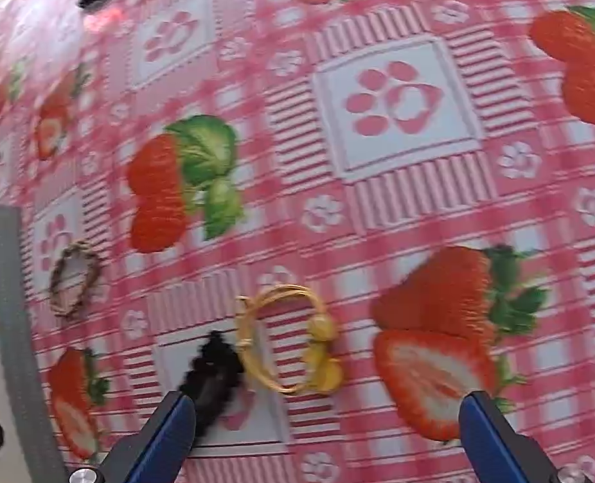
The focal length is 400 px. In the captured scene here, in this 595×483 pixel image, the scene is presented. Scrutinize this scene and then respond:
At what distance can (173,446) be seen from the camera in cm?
8.9

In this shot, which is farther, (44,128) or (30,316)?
(44,128)

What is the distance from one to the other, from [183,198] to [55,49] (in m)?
0.288

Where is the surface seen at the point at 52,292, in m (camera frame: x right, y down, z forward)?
(-0.188, 0.033, 0.259)

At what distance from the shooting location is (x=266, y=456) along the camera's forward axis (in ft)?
0.599

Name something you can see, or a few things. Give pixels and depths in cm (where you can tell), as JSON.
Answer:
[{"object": "braided bracelet", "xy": [74, 277]}, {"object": "gold bracelet", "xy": [288, 340]}, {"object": "black clip", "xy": [211, 376], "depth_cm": 19.3}]

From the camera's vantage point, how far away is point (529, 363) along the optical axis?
5.71 inches

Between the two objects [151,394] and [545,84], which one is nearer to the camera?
[545,84]

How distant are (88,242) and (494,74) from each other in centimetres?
27.0

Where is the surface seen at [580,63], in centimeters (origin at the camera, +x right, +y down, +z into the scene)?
(14.4, -10.1, 15.3)

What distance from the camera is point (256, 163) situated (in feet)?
0.684

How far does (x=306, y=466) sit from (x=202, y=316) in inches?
3.78

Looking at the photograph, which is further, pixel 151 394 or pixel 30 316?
pixel 30 316

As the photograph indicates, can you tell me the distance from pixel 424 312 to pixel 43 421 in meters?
0.292

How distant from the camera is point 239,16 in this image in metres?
0.234

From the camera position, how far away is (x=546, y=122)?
15.6 centimetres

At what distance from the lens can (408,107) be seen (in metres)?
0.182

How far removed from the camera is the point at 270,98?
21.2 centimetres
